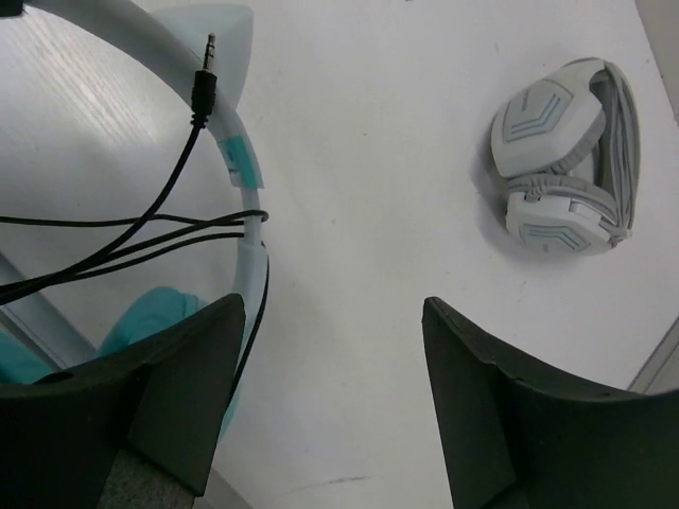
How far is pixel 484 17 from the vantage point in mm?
414

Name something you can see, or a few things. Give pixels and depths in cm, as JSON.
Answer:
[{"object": "headband", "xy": [234, 138], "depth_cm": 16.9}, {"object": "free plug", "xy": [206, 70], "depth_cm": 15.5}]

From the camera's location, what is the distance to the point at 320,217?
34.8 centimetres

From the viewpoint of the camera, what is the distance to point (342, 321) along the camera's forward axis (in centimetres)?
36.0

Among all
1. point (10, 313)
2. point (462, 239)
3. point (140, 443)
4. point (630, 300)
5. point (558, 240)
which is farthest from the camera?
point (630, 300)

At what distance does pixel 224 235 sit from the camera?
0.311 m

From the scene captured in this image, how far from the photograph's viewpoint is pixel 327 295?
35.3cm

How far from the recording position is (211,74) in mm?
156

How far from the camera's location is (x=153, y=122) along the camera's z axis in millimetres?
292

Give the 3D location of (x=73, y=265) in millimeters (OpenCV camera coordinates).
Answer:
(-182, 9, 273)

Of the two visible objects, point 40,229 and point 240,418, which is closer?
point 40,229

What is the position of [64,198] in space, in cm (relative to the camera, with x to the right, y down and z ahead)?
(-18.8, -3.5, 27.1)

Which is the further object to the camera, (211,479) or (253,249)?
(211,479)

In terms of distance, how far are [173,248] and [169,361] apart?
0.233 metres

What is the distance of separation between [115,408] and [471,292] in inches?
15.25

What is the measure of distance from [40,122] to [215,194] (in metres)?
0.116

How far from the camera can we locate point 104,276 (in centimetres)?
28.3

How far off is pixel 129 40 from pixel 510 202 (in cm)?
31.4
